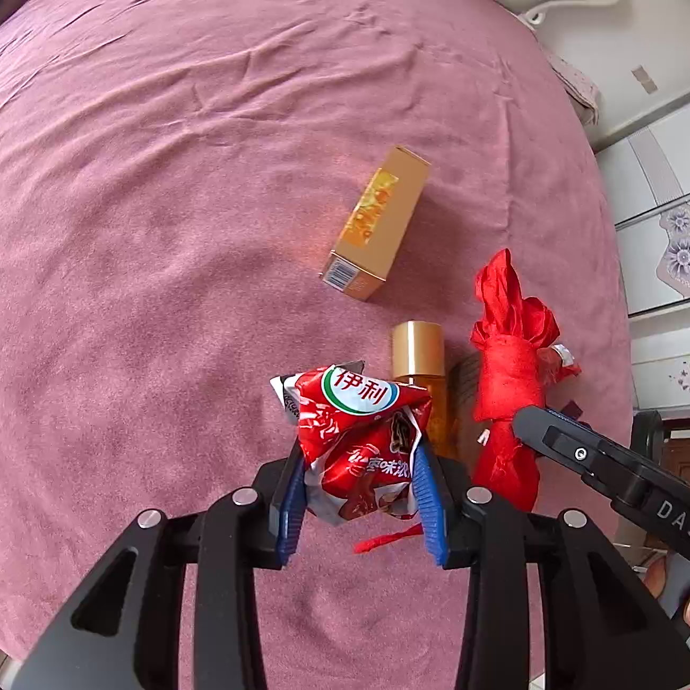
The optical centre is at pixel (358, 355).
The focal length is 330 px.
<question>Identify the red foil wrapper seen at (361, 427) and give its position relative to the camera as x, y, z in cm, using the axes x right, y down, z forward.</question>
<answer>(0.0, 2.2, 9.8)</answer>
